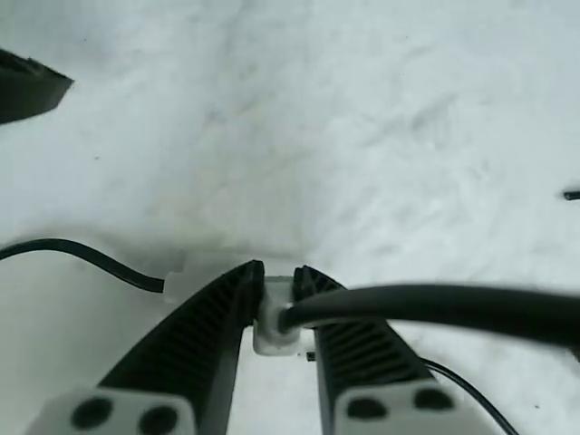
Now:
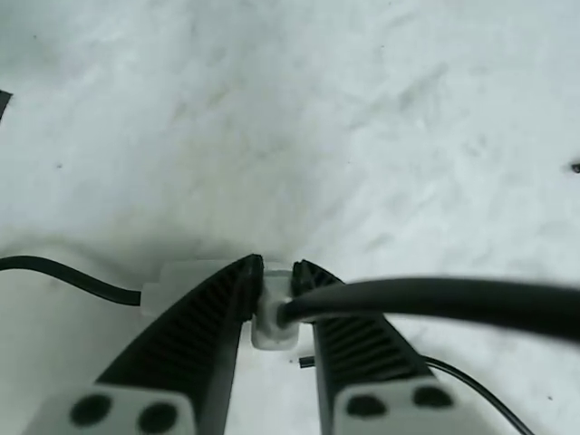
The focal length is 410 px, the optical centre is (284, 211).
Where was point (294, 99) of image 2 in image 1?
[315, 114]
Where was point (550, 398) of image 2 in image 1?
[537, 406]
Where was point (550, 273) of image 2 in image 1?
[543, 290]
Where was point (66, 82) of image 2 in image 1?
[108, 83]
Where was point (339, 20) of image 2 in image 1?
[361, 47]
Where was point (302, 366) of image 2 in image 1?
[309, 359]
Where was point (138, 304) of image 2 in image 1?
[161, 291]
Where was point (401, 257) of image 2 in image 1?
[405, 266]
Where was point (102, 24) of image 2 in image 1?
[146, 34]
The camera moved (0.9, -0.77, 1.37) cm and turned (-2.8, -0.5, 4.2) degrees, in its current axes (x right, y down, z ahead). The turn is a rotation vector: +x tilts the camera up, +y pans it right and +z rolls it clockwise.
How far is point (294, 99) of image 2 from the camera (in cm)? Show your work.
Same point in image 1: (315, 114)
Lens distortion: small
Without the rotation = (315, 114) rotated by (2.8, 0.5, -4.2) degrees = (311, 90)
Parallax in x = 311 - 294 = 17 px
Pixels from centre = 311 - 284 = 27 px
Depth = (focal length * move right - pixels from centre * move ahead) / parallax = (410 * 0.9 - 27 * 1.37) / 17 = (369 - 36.99) / 17 = 332.01 / 17 = 19.5 cm
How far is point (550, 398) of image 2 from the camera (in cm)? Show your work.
Same point in image 1: (537, 406)
Lens distortion: small
Without the rotation = (537, 406) rotated by (2.8, 0.5, -4.2) degrees = (549, 364)
Parallax in y = 364 - 398 = -34 px
Pixels from centre = 364 - 211 = 153 px
Depth = (focal length * move down - pixels from centre * move ahead) / parallax = (410 * (-0.77) - 153 * 1.37) / (-34) = (-315.7 - 209.61) / (-34) = -525.31 / (-34) = 15.5 cm
